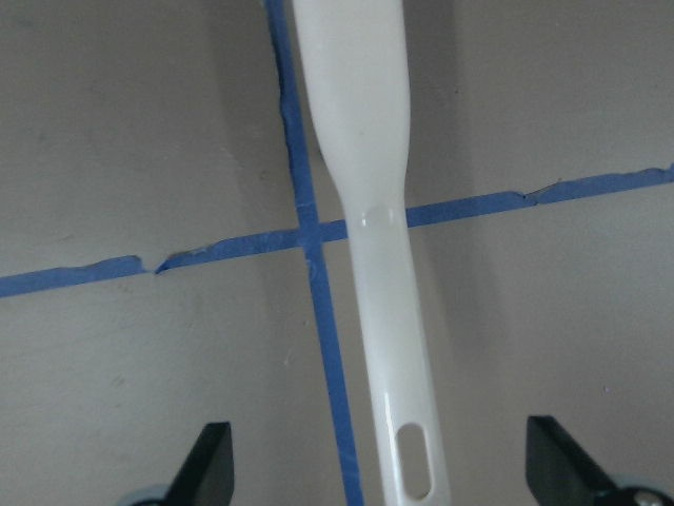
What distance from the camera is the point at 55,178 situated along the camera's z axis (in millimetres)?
229

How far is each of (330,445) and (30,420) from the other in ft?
0.53

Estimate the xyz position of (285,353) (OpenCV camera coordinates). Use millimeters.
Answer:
(-28, 52, 258)

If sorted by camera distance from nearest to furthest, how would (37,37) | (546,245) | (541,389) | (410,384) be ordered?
1. (410,384)
2. (37,37)
3. (546,245)
4. (541,389)

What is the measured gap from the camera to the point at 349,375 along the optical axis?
0.864 ft

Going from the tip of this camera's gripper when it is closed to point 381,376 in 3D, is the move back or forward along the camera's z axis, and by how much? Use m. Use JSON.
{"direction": "forward", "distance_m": 0.025}

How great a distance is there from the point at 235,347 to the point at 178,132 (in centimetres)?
11.1

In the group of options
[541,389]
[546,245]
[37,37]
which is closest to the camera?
[37,37]

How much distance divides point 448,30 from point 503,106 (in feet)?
0.15

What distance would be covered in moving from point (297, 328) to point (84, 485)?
0.15 metres

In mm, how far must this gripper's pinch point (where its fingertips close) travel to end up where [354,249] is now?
67

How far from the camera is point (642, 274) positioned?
0.26 m

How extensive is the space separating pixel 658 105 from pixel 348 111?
0.17 meters

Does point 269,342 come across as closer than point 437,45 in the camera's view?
No

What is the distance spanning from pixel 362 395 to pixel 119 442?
0.13 metres

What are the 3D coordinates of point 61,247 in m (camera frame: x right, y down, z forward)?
(-0.134, -0.004, 0.237)

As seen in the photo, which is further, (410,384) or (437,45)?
(437,45)

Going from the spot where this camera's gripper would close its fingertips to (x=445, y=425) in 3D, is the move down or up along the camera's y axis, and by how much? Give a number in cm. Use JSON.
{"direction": "down", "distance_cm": 3.8}

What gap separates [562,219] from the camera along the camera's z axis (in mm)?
250

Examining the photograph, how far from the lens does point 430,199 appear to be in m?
0.24

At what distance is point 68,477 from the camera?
267 mm

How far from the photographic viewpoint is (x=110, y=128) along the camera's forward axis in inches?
8.87

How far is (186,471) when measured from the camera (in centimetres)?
11.6

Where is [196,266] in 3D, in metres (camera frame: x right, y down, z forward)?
(-0.071, 0.006, 0.243)

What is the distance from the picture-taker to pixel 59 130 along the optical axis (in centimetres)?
22.4

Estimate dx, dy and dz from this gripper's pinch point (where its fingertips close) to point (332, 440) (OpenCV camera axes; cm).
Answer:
(-1.6, 4.5, 11.2)

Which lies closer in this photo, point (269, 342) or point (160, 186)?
point (160, 186)
